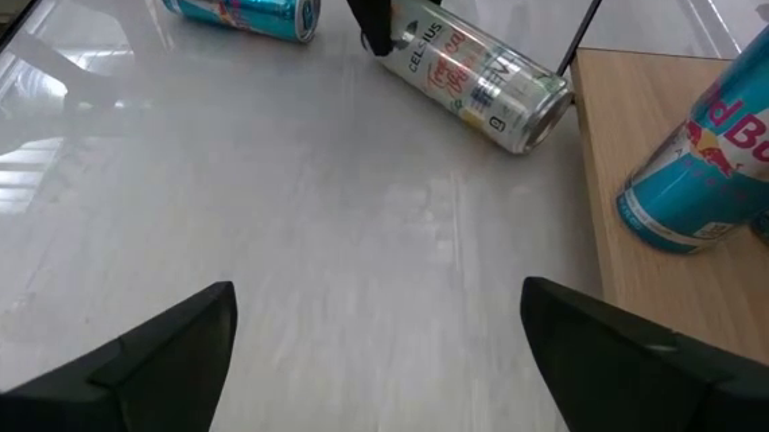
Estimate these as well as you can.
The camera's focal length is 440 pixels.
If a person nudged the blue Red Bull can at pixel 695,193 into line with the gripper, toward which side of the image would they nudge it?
left

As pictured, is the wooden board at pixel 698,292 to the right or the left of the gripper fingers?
right

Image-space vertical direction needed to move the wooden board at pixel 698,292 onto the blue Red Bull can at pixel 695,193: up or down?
up

